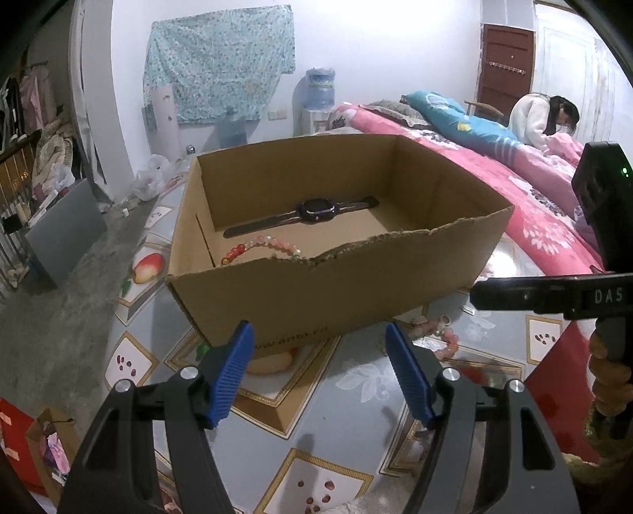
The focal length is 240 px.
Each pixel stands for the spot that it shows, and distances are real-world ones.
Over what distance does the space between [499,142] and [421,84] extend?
212.5cm

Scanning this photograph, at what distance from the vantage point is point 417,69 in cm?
175.1

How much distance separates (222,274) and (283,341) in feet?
0.305

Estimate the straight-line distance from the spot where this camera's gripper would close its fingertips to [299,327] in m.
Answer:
0.054

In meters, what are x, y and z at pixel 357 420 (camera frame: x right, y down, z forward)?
(0.032, 0.122, 0.164)

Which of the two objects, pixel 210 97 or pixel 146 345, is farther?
pixel 210 97

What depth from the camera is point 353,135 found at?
0.326m

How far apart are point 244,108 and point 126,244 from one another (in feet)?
5.016

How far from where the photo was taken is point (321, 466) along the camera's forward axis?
137mm

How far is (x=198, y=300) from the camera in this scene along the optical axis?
12.9 centimetres

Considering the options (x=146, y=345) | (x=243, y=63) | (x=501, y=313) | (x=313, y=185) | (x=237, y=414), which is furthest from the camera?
(x=243, y=63)

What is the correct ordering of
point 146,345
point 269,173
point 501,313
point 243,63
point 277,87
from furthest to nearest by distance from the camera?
point 277,87
point 243,63
point 269,173
point 501,313
point 146,345

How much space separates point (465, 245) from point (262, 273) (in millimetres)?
169

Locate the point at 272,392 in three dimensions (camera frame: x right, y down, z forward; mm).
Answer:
(-37, 104, 180)

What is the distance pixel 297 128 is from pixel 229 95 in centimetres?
73.4

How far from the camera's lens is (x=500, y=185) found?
1.358 feet

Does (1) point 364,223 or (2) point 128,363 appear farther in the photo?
(1) point 364,223

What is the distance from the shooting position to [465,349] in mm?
203

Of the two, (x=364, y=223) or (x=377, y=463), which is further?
(x=364, y=223)

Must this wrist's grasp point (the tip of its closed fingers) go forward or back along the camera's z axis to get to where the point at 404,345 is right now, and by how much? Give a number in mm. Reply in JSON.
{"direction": "back", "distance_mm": 38}

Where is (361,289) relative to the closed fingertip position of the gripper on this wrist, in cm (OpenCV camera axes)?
(3.2, -1.9, 4.1)

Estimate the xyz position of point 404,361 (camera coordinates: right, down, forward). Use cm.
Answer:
(3.5, 3.8, 8.8)

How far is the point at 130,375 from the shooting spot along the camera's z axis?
17.1 centimetres

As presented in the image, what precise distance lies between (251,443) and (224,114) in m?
2.311

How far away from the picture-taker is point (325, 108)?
181.8 cm

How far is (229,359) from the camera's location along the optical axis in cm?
8.4

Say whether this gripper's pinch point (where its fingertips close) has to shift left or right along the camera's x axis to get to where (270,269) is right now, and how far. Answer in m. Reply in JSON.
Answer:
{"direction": "left", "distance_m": 0.025}
